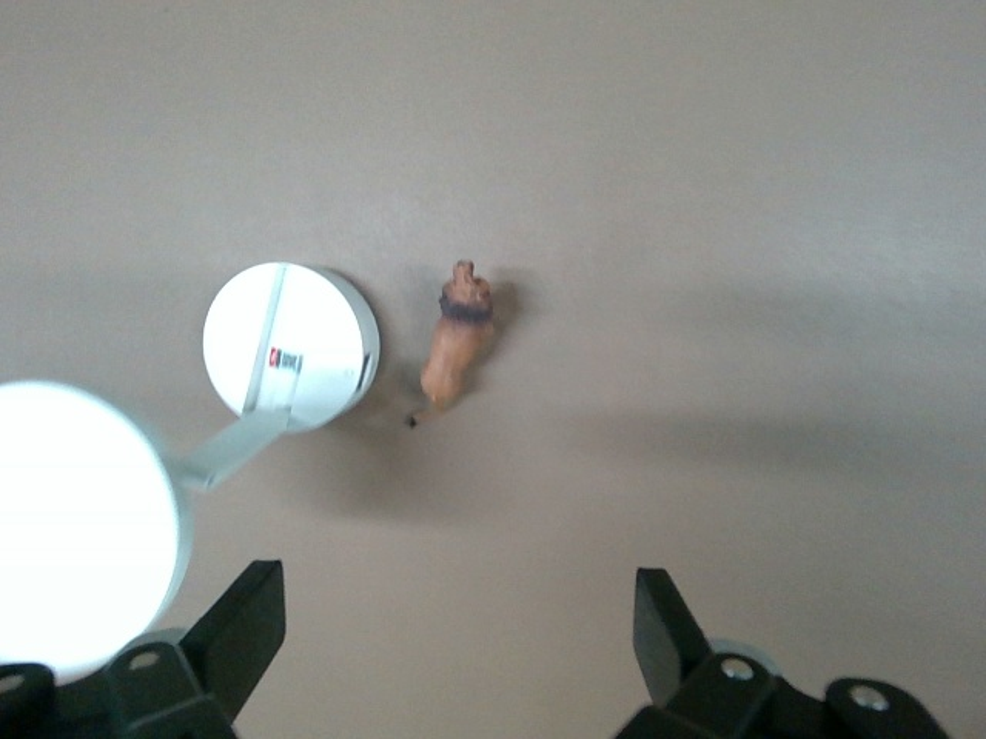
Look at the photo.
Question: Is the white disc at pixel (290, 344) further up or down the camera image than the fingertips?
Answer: Up.

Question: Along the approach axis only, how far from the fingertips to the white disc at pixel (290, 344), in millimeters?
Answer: About 259 millimeters.

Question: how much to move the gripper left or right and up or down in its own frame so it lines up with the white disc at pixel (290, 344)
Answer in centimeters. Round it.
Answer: Left 14 centimeters and up 6 centimeters.

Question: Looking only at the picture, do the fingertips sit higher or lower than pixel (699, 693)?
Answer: Higher.

